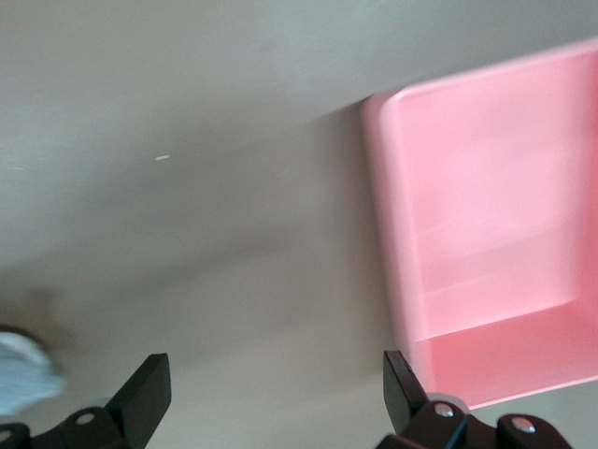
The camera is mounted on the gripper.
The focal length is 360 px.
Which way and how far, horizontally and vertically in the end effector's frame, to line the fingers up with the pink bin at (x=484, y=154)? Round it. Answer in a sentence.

The gripper should go 20 centimetres to the right and 11 centimetres up.

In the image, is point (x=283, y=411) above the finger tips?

No.

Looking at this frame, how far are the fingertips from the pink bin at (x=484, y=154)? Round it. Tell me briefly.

31 centimetres.

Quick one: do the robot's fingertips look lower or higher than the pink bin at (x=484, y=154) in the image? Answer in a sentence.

In the image, the robot's fingertips appear lower than the pink bin at (x=484, y=154).

